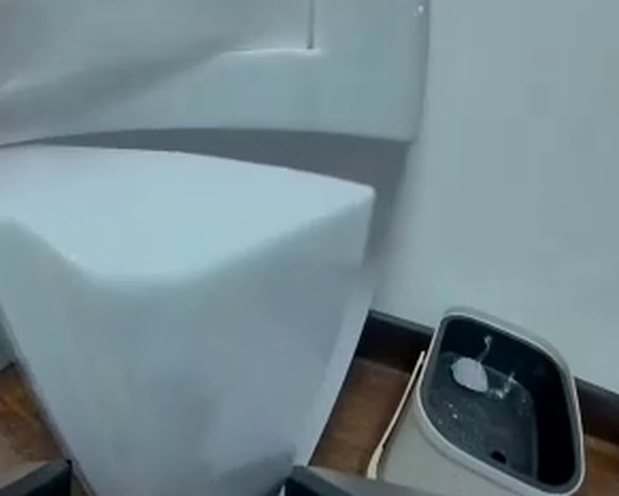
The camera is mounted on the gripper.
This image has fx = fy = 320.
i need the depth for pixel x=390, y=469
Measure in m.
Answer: Approx. 0.263 meters.
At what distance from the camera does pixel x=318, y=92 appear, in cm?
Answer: Approx. 9.0 centimeters.
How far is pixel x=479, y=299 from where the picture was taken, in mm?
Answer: Approx. 461 millimeters.
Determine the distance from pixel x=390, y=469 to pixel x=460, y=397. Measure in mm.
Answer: Approx. 146 millimeters.
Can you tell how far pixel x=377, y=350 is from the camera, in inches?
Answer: Approx. 20.9 inches.
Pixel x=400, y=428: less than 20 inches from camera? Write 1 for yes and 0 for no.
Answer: 1
